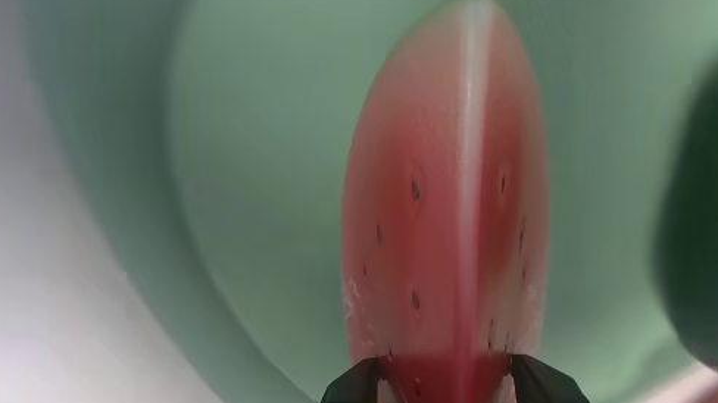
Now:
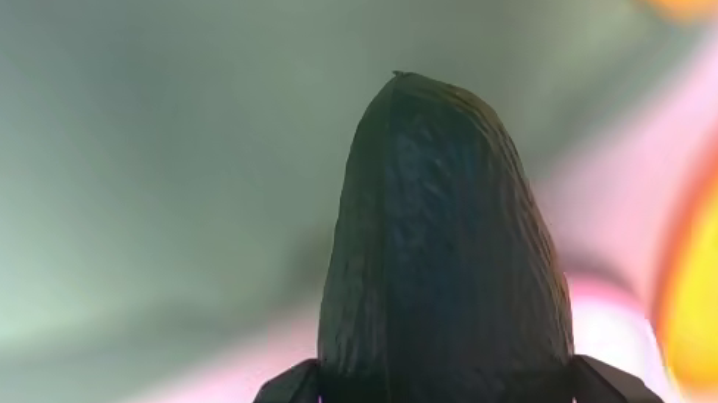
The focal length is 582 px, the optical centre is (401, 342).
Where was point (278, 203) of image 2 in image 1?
[628, 313]
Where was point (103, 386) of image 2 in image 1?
out of view
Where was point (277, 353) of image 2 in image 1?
out of view
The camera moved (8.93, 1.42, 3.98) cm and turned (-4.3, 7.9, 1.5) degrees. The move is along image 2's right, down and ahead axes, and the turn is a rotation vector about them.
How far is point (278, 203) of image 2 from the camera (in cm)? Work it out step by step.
Match in image 1: (628, 313)
Lens distortion: small
Without the rotation = (628, 313) rotated by (4.3, -7.9, -1.5) degrees = (540, 266)
Shift in x = 540 - 278 = 262 px
Pixels from centre = 540 - 401 = 139 px
Depth = (focal length * move right - pixels from centre * move ahead) / shift = (582 * 8.93 - 139 * 3.98) / 262 = (5197.26 - 553.22) / 262 = 4644.04 / 262 = 17.7 cm
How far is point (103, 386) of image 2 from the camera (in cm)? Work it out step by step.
Match in image 1: out of view, so can't triangulate
Depth by eye ≈ 17.9 cm
